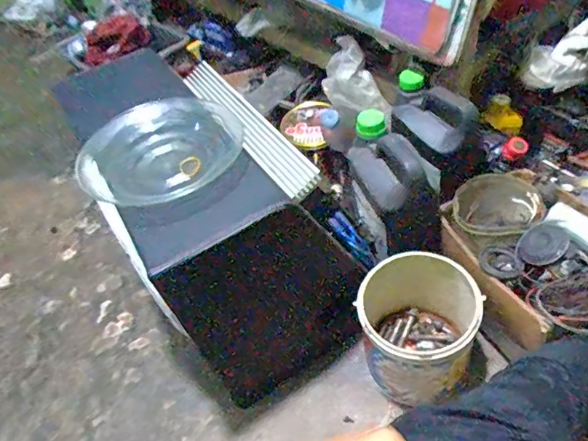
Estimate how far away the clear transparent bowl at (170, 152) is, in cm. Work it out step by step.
Edge pixels: (77, 179), (242, 124)
Physical span ~ 23.6 cm
Span in pixels = sqrt((242 - 77)**2 + (179 - 124)**2) = 174 px
Focal length ~ 460 px
Distance from the camera = focal length * physical span / span in pixels = 460 * 23.6 / 174 = 62.4 cm
